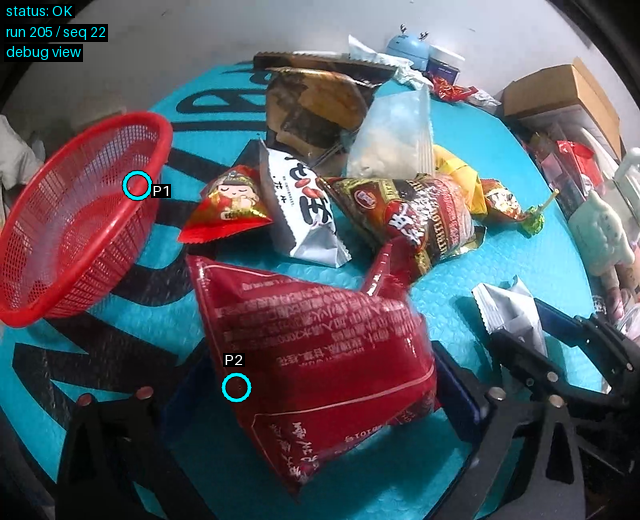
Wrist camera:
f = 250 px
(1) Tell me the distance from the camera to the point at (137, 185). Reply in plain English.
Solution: Close to 8.5 centimeters.
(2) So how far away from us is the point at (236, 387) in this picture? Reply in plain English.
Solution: About 6.5 centimeters.
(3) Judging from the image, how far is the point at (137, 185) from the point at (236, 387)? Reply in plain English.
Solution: 9.6 centimeters
